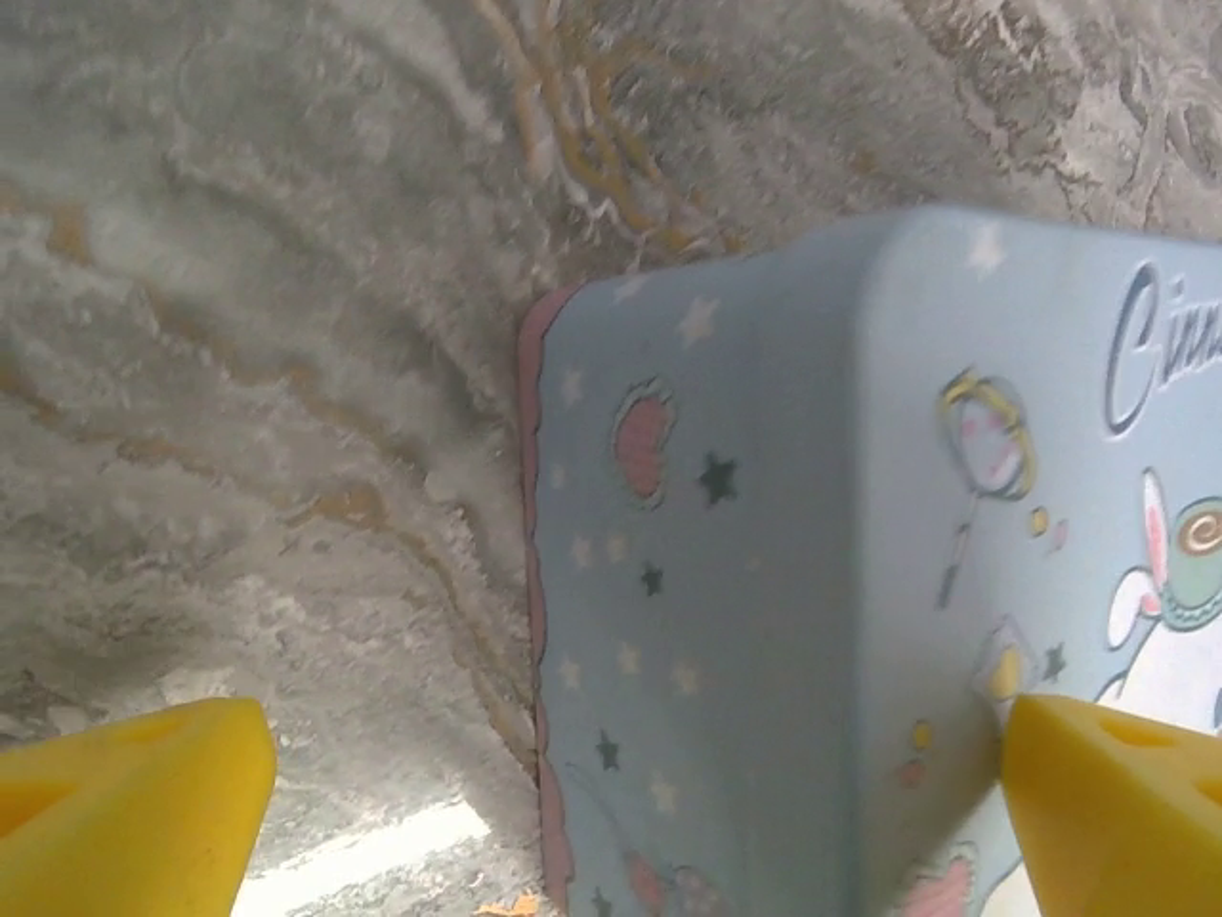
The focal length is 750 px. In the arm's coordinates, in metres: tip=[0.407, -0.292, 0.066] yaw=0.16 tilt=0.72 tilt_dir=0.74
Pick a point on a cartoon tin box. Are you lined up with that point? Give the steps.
Cartoon tin box: at (875, 478)
Going straight down, the gripper lands at: (471, 643)
Offset right in the picture: about 0.009 m
Offset up in the picture: about 0.034 m
Picture right, in the arm's axes = (cos(yaw), sin(yaw)) = (cos(0.16), sin(0.16)) = (0.987, 0.159)
Picture up, in the arm's axes = (-sin(yaw), cos(yaw)) = (-0.159, 0.987)
Move = offset right * picture right + offset up * picture up = 0.009 * (0.987, 0.159) + 0.034 * (-0.159, 0.987) = (0.003, 0.035) m
New position = tip + move = (0.407, -0.292) + (0.003, 0.035) = (0.410, -0.257) m
Length of the move = sqrt(0.003^2 + 0.035^2) = 0.035 m
Lined up (within 0.02 m)? 0.035 >= 0.02, so no
